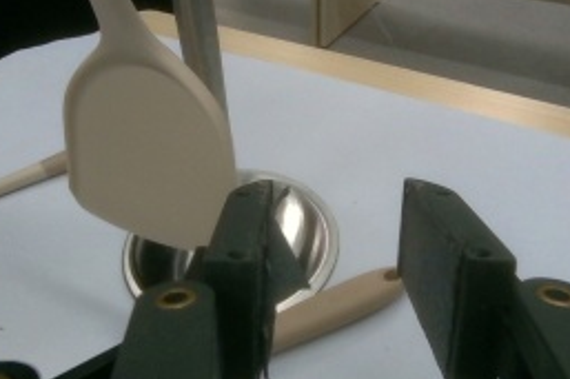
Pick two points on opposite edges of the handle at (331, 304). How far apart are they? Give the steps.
True size ≈ 2.1 cm
Endpoints: (326, 291), (341, 326)
Size in pixels = √((341 - 326)² + (326 - 291)²) = 38 px
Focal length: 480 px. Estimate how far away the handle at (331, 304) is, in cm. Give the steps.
Distance from the camera = focal length × true size / size in pixels = 480 × 2.1 / 38 = 26.5 cm
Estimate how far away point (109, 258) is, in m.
0.324
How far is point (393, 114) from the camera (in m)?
0.443
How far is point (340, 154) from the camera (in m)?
0.402
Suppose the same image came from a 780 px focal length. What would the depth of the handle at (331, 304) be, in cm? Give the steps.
Distance from the camera = focal length × true size / size in pixels = 780 × 2.1 / 38 = 43.1 cm
